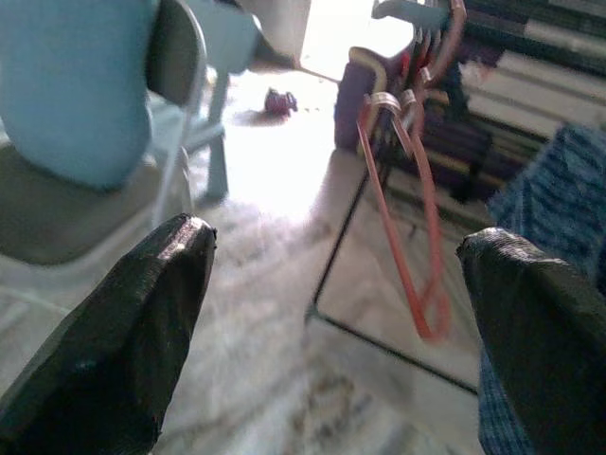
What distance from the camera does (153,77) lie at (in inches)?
25.87

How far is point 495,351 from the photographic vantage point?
0.286 feet

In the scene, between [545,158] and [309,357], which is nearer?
[545,158]

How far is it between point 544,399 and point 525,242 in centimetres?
3.3

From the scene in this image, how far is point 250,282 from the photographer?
1.09 m

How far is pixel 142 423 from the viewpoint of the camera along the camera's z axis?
0.215 feet

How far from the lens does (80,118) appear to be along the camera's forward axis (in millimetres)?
629

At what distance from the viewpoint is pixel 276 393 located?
86.1 cm

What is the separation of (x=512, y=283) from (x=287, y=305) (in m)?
1.00

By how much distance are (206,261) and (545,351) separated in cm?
7.4

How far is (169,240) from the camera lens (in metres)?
0.08

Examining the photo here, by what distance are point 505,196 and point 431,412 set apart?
60.9 cm

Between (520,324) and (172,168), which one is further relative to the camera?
(172,168)

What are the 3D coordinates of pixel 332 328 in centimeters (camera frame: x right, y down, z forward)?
(7.5, 27.2, 102.6)

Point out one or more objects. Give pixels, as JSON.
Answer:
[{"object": "red hanger", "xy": [417, 191]}]

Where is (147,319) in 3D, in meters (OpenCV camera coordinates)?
(-0.026, 0.016, 0.064)

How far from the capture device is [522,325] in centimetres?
7.5

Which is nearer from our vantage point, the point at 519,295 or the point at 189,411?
the point at 519,295
